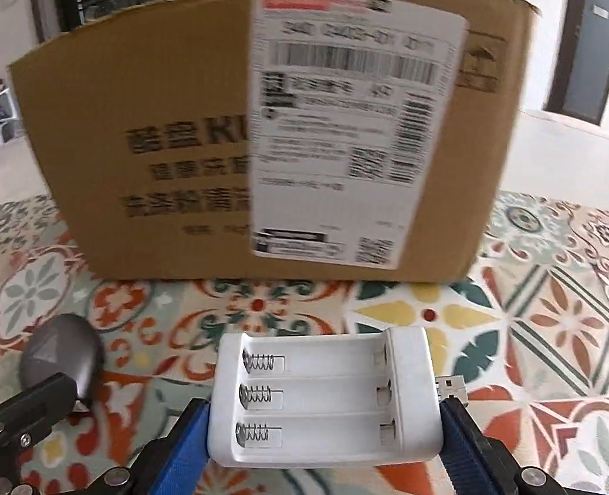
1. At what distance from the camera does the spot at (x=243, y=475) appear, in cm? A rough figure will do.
Estimated at 13 cm.
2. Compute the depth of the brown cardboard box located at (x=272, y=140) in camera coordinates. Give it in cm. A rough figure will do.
Close to 15 cm.
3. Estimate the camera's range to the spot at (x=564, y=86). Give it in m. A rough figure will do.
Close to 2.62 m.
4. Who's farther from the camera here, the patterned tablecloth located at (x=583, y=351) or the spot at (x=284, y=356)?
The patterned tablecloth located at (x=583, y=351), I'd say.
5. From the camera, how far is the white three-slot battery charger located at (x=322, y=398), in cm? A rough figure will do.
11 cm, roughly.
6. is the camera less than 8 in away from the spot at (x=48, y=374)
Yes.
